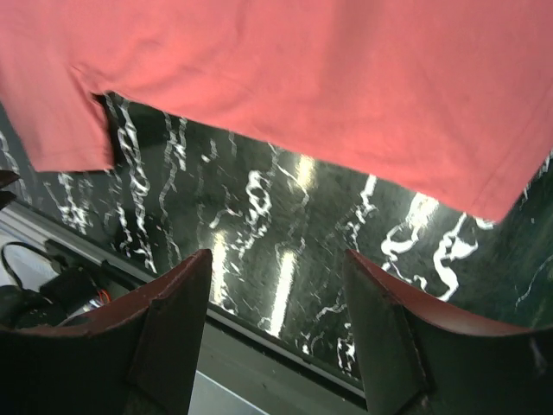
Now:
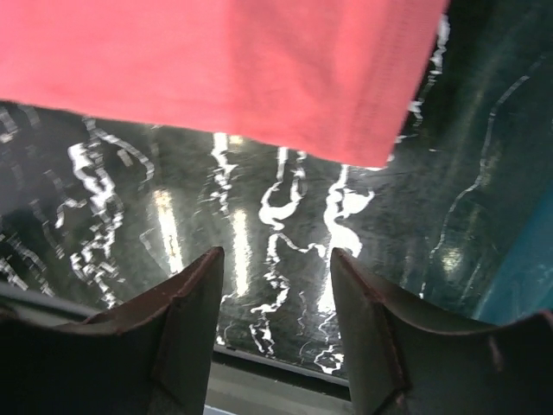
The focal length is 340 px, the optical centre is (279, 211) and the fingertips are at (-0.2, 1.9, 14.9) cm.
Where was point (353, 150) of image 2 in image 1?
[478, 206]
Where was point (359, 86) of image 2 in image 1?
[494, 164]
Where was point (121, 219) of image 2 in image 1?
[265, 230]
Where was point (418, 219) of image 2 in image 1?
[511, 270]
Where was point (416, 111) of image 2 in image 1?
[525, 192]
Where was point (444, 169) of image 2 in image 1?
[539, 236]
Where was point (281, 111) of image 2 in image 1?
[429, 170]
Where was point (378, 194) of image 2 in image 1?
[481, 246]
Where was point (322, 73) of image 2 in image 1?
[468, 150]
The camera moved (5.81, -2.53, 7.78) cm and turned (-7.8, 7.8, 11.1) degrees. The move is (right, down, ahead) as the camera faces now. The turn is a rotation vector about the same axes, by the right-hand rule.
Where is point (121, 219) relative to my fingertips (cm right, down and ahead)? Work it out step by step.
Same point in image 1: (265, 230)
Lens distortion: small
With the camera's turn undone = (265, 230) rotated by (7.8, -7.8, -11.1) degrees = (218, 191)
Shift in x = 218 − 121 = 97 px
Pixels from centre = 218 − 279 = -61 px
Depth = (focal length × move right − pixels from centre × move ahead) / shift = (340 × 5.81 − (-61) × 7.78) / 97 = (1975.4 − (-474.58)) / 97 = 2449.98 / 97 = 25.3 cm
Right of the camera ≈ -12.0 cm
Down from the camera ≈ 0.6 cm
From the fingertips = (right, down, depth) − fingertips = (-12.0, 0.6, 25.3) − (-0.2, 1.9, 14.9) = (-11.8, -1.3, 10.4) cm
Is that point where the fingertips would close? no
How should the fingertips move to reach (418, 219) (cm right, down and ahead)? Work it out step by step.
Same point in image 1: (511, 270)
Lens distortion: small
With the camera's turn undone = (511, 270) rotated by (7.8, -7.8, -11.1) degrees = (450, 183)
Shift in y = 183 − 219 = -36 px
Pixels from centre = 183 − 211 = -28 px
Depth = (focal length × move down − pixels from centre × move ahead) / shift = (340 × (-2.53) − (-28) × 7.78) / (-36) = (-860.2 − (-217.84)) / (-36) = -642.36 / (-36) = 17.8 cm
Right of the camera = (x − centre x) × depth / focal length = (418 − 279) × 17.8 / 340 = 7.3 cm
Down from the camera = (y − centre y) × depth / focal length = (219 − 211) × 17.8 / 340 = 0.4 cm
From the fingertips = (right, down, depth) − fingertips = (7.3, 0.4, 17.8) − (-0.2, 1.9, 14.9) = (7.5, -1.5, 2.9) cm
Is that point where the fingertips would close? no
